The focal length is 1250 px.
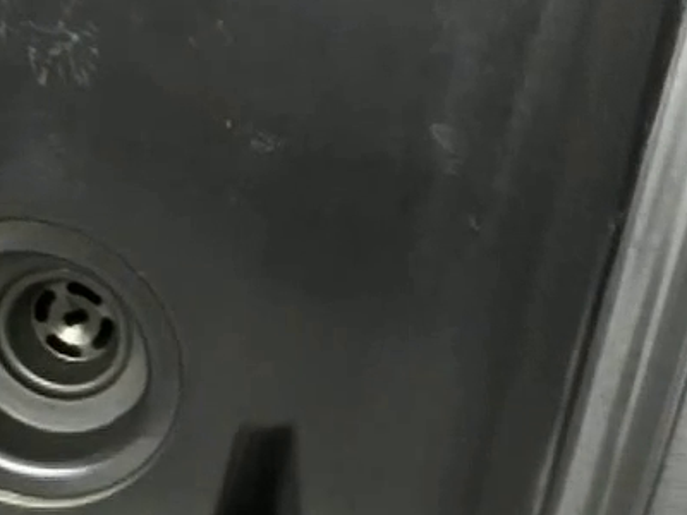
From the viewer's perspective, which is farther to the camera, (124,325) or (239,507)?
(124,325)

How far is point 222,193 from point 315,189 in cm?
3.3

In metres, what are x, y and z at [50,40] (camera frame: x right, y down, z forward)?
(-0.099, -0.073, 0.435)

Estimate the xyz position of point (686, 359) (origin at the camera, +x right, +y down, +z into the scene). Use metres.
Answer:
(0.086, 0.026, 0.310)

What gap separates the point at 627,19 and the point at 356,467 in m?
0.215

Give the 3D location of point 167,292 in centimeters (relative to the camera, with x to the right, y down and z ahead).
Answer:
(-6.4, 1.3, 46.3)

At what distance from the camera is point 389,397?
0.463m

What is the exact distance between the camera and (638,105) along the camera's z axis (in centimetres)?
30.3

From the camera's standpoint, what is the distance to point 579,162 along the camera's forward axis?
1.171 feet

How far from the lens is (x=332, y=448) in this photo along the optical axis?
473 mm

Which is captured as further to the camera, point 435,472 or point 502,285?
point 435,472

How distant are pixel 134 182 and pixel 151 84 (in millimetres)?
36

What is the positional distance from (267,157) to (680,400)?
0.184 metres

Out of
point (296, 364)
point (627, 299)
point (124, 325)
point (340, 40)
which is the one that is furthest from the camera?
point (124, 325)

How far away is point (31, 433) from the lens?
0.512 m

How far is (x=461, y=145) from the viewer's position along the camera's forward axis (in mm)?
430

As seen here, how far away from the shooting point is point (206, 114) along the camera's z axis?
1.438ft

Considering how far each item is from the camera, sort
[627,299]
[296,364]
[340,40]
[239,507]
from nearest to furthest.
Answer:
[239,507]
[627,299]
[340,40]
[296,364]

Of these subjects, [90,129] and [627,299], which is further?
[90,129]

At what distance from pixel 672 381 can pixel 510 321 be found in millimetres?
107

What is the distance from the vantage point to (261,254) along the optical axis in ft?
1.486

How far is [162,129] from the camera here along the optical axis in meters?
0.442

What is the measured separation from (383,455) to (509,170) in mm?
121
